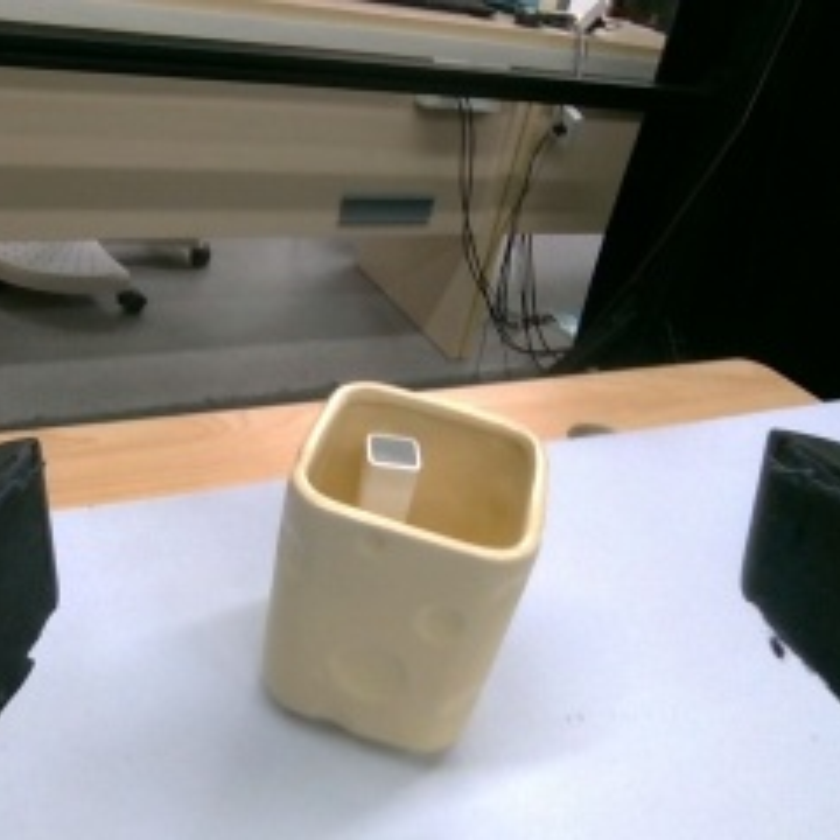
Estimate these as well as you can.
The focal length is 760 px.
Input: Would you mind estimating how wide the cup is?
Output: 7.9 centimetres
Input: What depth does the camera see the tube at?
Output: 28.3 centimetres
Input: Estimate the physical length of the cup from the picture.
Output: 12.6 centimetres
